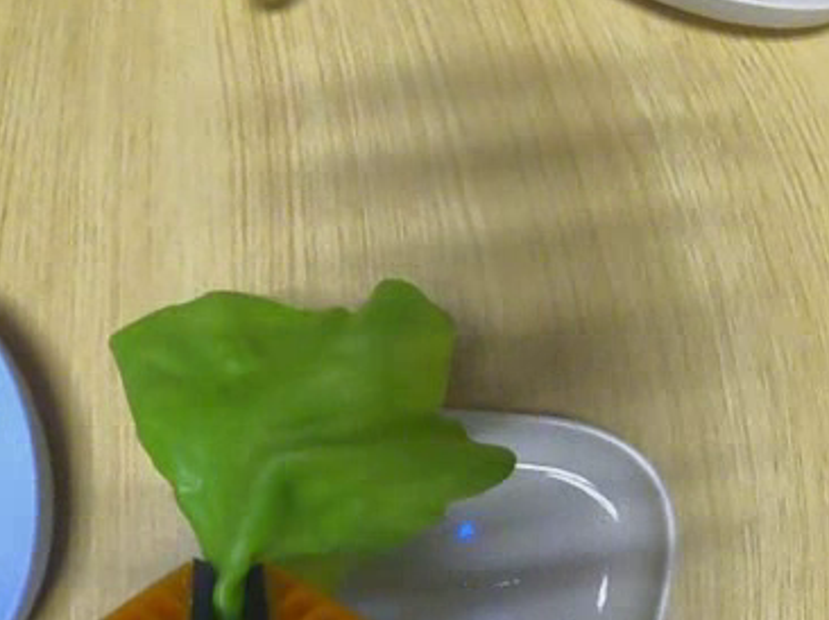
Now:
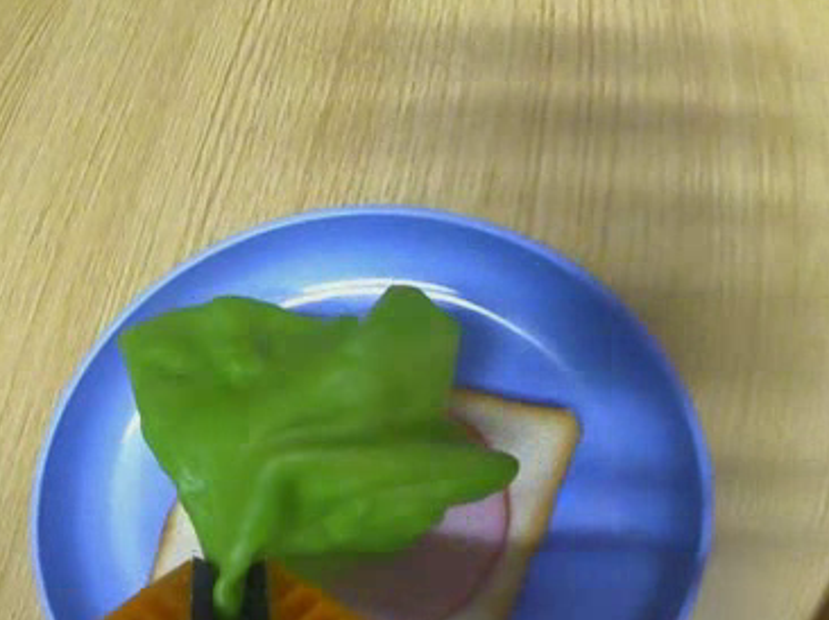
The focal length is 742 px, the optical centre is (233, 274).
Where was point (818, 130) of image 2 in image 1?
[177, 103]
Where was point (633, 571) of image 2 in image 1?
[30, 495]
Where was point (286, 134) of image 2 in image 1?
out of view
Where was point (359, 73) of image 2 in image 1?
out of view
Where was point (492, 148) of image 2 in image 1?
out of view
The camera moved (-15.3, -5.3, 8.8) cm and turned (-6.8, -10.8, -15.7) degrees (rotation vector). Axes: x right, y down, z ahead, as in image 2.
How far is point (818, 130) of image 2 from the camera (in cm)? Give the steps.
In image 1: (177, 103)
Lens distortion: too large to triangulate
Estimated depth ≈ 20.6 cm
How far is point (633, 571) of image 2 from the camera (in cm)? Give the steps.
In image 1: (30, 495)
Lens distortion: too large to triangulate
Estimated depth ≈ 17.1 cm
